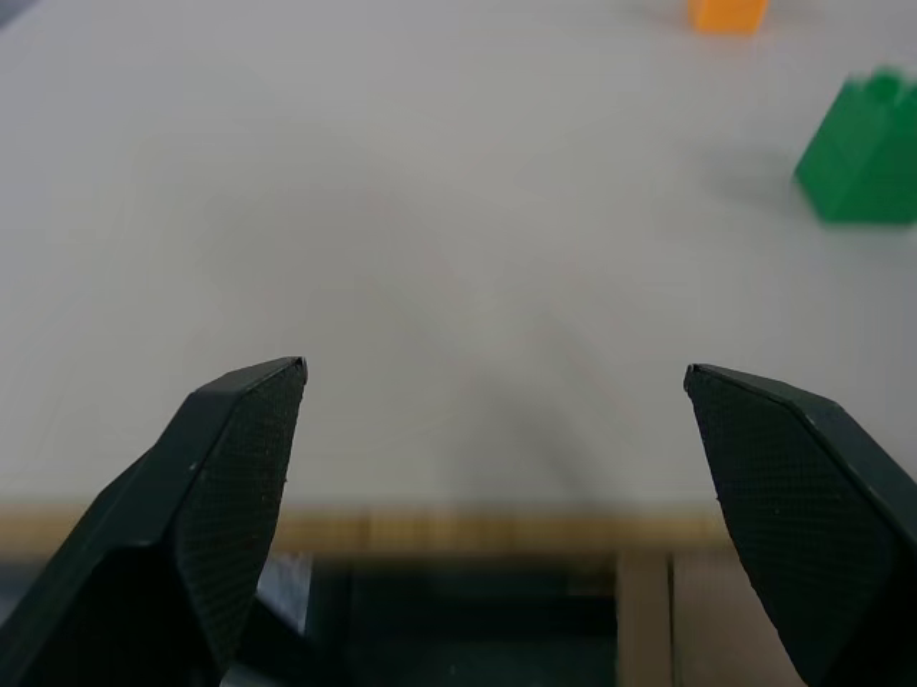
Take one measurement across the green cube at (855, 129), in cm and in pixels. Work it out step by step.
Real span ≈ 4.7 cm
Opposite edges: (855, 78), (855, 223)
Apparent span = 223 − 78 = 145 px
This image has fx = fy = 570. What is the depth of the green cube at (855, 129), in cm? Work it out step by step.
Distance from the camera = focal length × real span / apparent span = 570 × 4.7 / 145 = 18.5 cm
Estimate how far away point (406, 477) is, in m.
0.138
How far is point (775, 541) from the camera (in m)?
0.075
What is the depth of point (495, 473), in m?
0.138
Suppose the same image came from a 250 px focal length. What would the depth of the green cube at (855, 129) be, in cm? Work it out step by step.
Distance from the camera = focal length × real span / apparent span = 250 × 4.7 / 145 = 8.1 cm
